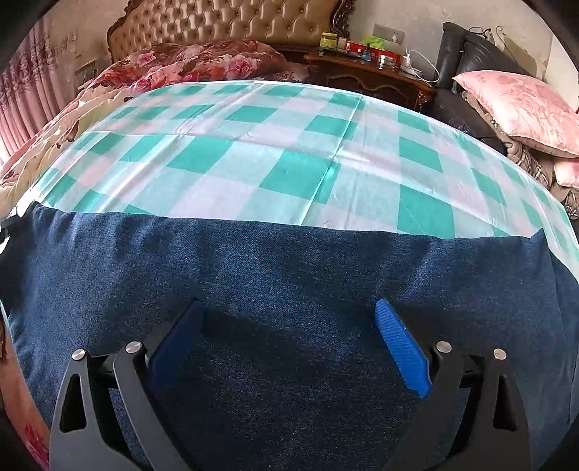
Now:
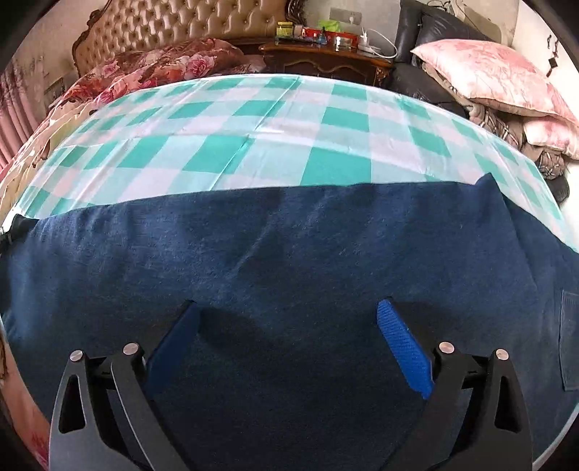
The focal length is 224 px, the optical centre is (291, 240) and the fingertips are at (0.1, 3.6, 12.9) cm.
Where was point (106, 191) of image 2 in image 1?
[154, 194]
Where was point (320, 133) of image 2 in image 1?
[402, 168]
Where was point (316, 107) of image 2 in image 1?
[389, 136]
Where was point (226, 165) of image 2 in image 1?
[315, 190]
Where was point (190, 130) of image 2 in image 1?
[258, 138]
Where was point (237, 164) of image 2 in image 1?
[328, 192]
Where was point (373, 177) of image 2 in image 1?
[456, 227]
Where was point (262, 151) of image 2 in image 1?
[351, 180]
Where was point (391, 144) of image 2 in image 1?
[462, 188]
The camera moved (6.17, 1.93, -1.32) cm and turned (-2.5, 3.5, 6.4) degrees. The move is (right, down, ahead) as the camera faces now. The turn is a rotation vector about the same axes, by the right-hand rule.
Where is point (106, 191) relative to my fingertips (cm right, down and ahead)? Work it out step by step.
In image 1: (154, 194)
Lens distortion: too large to triangulate
Depth ≈ 18.0 cm
Right of the camera ≈ -20.5 cm
Down from the camera ≈ -5.4 cm
Offset = (right, down, depth) - fingertips = (-20.5, -5.4, 18.0) - (0.1, 3.6, 12.9) = (-20.6, -9.0, 5.1) cm
Between the fingers? no
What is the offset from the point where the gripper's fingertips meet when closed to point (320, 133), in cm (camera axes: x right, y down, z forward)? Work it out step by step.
In image 1: (402, 168)
Lens distortion: too large to triangulate
Depth ≈ 21.7 cm
Right of the camera ≈ 3.1 cm
Down from the camera ≈ -11.4 cm
Offset = (right, down, depth) - fingertips = (3.1, -11.4, 21.7) - (0.1, 3.6, 12.9) = (3.0, -15.0, 8.8) cm
Between the fingers? no
